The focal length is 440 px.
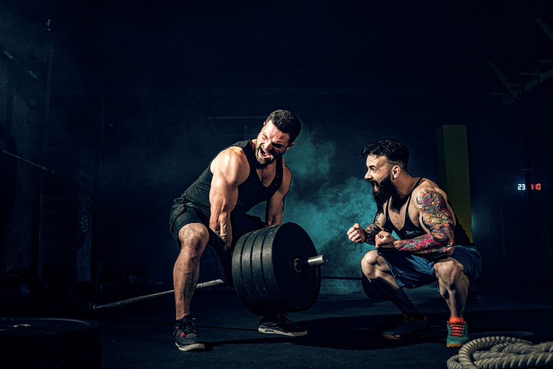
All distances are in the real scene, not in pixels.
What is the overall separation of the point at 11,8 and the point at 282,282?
3373mm

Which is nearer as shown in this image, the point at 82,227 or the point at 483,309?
the point at 483,309

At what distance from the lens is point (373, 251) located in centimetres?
245

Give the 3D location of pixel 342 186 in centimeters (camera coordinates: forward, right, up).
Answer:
(817, 122, -4)

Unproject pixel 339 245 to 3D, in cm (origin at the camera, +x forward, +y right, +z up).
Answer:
(811, 116, -113)

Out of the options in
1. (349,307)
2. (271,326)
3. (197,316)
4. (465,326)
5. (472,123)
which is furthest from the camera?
(472,123)

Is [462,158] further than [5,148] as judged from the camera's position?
Yes

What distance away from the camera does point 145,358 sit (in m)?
1.77

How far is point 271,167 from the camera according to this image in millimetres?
2554

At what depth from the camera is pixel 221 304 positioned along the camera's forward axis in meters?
4.33

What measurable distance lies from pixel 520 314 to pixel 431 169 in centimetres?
494

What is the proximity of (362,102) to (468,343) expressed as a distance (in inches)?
213

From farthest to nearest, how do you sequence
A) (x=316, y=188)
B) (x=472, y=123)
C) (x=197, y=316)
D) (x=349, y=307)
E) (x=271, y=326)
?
(x=316, y=188), (x=472, y=123), (x=349, y=307), (x=197, y=316), (x=271, y=326)

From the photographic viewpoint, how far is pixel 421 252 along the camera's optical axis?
206 centimetres

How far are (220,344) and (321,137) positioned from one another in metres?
6.38

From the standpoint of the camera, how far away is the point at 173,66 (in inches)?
201

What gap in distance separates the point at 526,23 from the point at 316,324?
337cm

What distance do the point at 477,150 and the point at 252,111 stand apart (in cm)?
397

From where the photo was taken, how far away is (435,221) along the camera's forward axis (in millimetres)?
2089

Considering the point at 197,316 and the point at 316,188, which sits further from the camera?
the point at 316,188

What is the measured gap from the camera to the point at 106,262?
7.16 meters

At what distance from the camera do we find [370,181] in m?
2.39

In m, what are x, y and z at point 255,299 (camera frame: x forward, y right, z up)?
(1.97, -0.10, -0.52)
